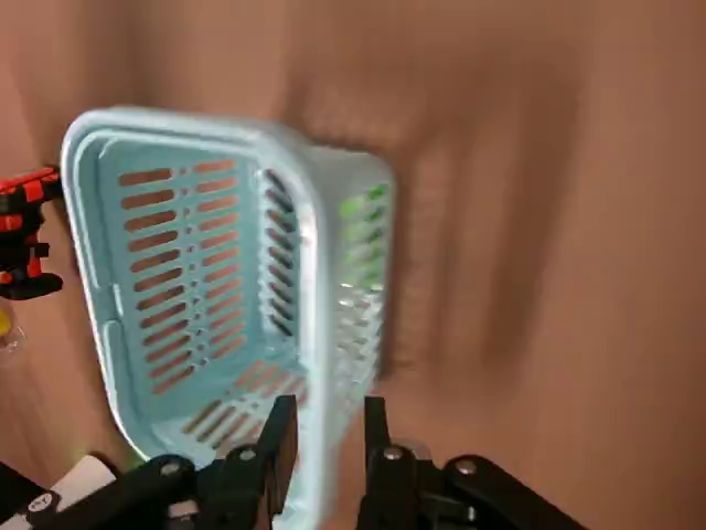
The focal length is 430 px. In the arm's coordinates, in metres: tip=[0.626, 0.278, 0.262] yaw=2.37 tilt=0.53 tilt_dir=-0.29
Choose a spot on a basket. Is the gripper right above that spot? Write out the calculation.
Basket: pixel (232, 240)
Where the gripper would land: (481, 238)
Offset right in the image ≈ -0.254 m
Offset up in the image ≈ -0.024 m
Image right, in the arm's axes = (cos(yaw), sin(yaw)) = (cos(2.37), sin(2.37)) = (-0.717, 0.697)
Image up, in the arm's axes = (-sin(yaw), cos(yaw)) = (-0.697, -0.717)
Move = offset right × image right + offset up × image up = -0.254 × (-0.717, 0.697) + (-0.024) × (-0.697, -0.717) = (0.199, -0.160) m
New position = tip + move = (0.626, 0.278) + (0.199, -0.160) = (0.825, 0.118) m
Length of the move = √(0.199² + (-0.160)²) = 0.255 m
Lined up (within 0.02 m)? 0.255 ≥ 0.02, so no
